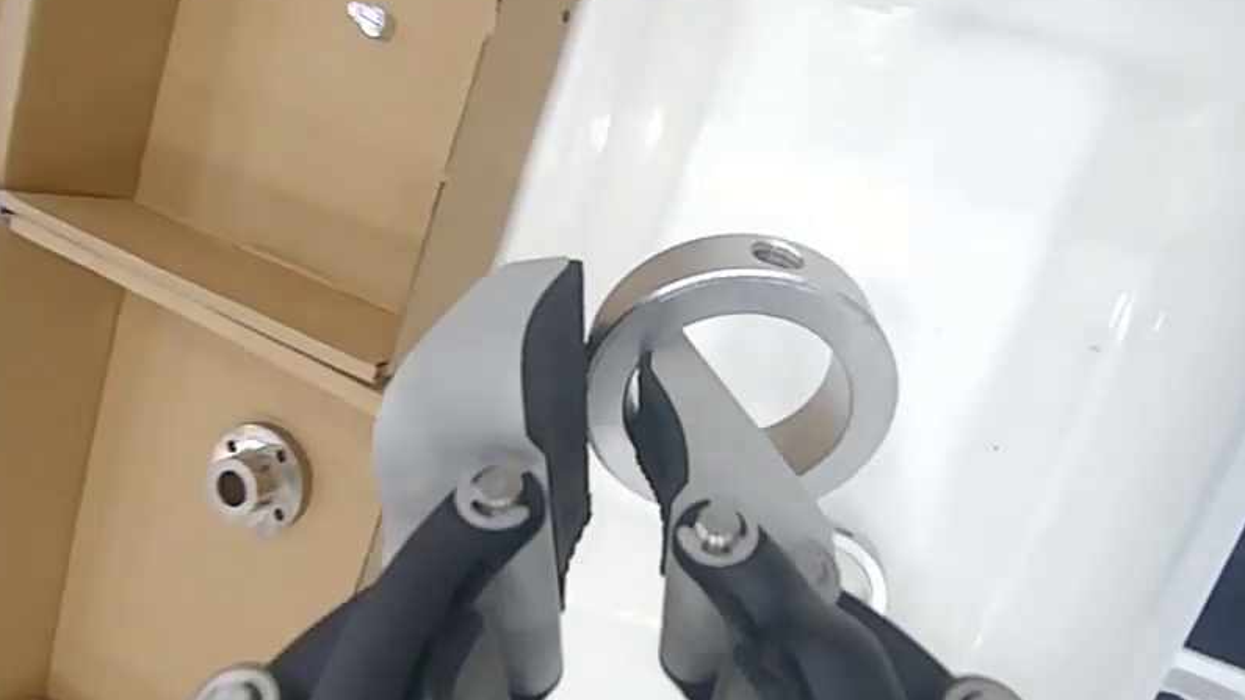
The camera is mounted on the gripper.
I'm curious how wide the round metal flange at (252, 467) is.
49 millimetres or so.

Distance from the box at (204, 204) to the round metal flange at (252, 467)?
135 millimetres or so.

